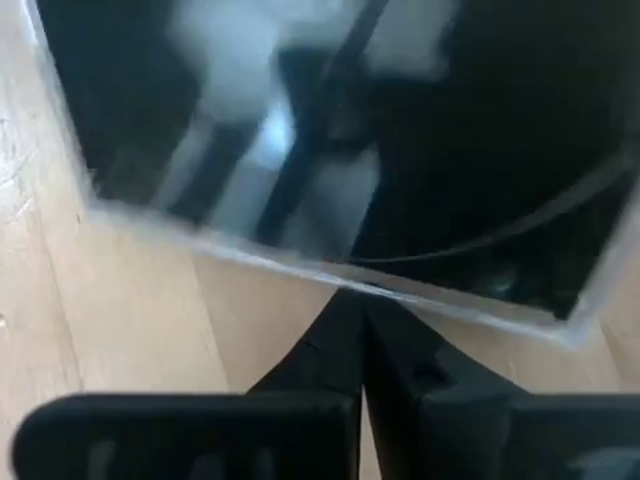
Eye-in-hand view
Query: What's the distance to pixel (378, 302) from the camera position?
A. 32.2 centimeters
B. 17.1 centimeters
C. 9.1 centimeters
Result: C
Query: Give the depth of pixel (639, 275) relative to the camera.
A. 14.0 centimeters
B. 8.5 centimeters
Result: B
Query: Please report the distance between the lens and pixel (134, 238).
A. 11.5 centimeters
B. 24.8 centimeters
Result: A
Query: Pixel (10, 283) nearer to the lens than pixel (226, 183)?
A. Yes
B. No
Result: B
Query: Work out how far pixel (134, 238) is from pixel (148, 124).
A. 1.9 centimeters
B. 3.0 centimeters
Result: B
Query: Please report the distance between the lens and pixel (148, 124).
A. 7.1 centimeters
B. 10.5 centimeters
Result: B
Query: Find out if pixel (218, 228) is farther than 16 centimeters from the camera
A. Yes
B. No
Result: B
